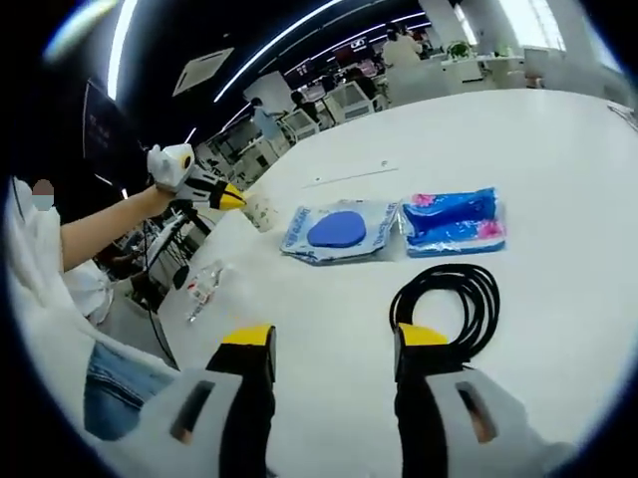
Which of the point at 396,92 and the point at 282,235 is at the front, depth-wise?
point at 282,235
Which of the point at 344,351 and the point at 208,151 is at the front, depth-wise?
point at 344,351
Which of the point at 266,122 and the point at 279,78 is at the front, depth-wise?
point at 266,122
Estimate the distance between the camera and the point at 293,265. (Unit: feet) Just the number.
1.2
Estimate how far the point at 208,151 lies from the point at 282,235 in the physical scene. (Unit: feet) Just the number.
17.7
